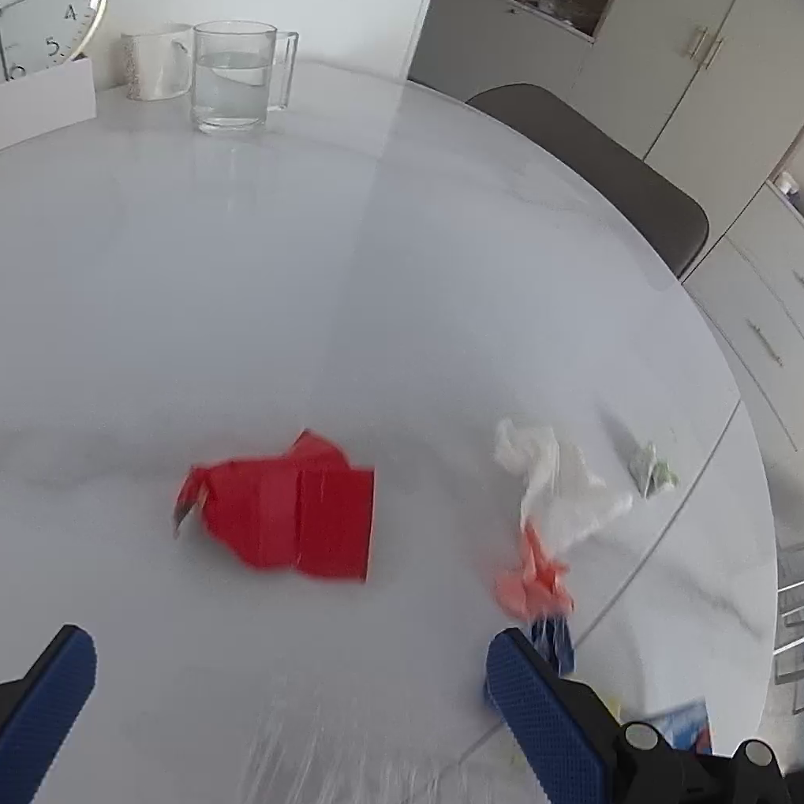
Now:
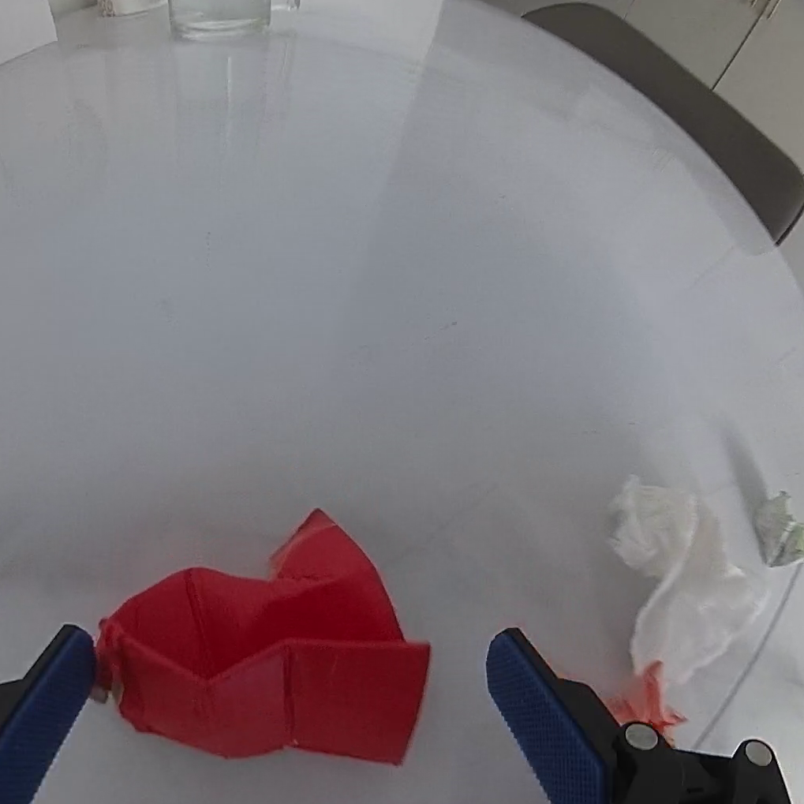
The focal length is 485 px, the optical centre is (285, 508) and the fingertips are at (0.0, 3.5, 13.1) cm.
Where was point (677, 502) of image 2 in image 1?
[540, 430]
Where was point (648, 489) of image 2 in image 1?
[524, 427]
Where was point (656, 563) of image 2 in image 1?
[525, 466]
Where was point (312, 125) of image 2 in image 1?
[297, 199]
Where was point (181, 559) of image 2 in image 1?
[224, 457]
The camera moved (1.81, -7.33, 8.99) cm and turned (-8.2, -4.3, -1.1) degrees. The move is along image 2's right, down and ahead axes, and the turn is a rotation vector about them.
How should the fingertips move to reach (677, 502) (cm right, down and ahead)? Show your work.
In image 1: (540, 430)
Lens distortion: too large to triangulate
Estimated depth ≈ 13.6 cm
Right of the camera ≈ 14.6 cm
Down from the camera ≈ -0.2 cm
From the fingertips = (right, down, depth) − fingertips = (14.6, -0.2, 13.6) − (0.0, 3.5, 13.1) = (14.6, -3.7, 0.5) cm
Between the fingers? no
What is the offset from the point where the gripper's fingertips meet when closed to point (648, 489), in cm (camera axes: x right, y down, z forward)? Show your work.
In image 1: (524, 427)
Lens distortion: too large to triangulate
Estimated depth ≈ 14.5 cm
Right of the camera ≈ 13.7 cm
Down from the camera ≈ -0.7 cm
From the fingertips = (right, down, depth) − fingertips = (13.7, -0.7, 14.5) − (0.0, 3.5, 13.1) = (13.7, -4.2, 1.4) cm
Between the fingers? no
